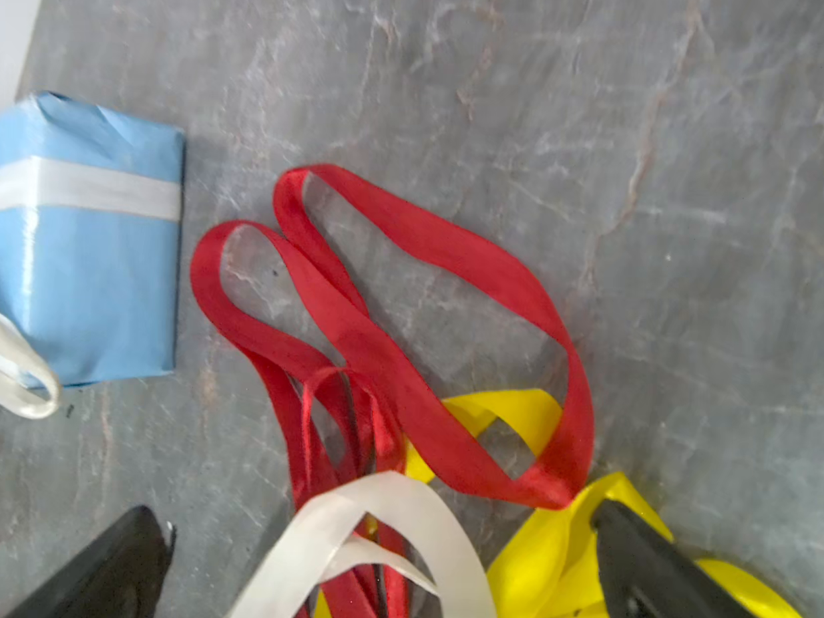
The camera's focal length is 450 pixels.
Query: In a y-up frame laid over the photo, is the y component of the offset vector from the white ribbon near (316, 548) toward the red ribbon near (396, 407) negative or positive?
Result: positive
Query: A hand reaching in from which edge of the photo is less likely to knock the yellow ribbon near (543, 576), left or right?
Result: left
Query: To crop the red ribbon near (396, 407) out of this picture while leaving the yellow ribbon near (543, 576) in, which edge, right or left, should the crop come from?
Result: left
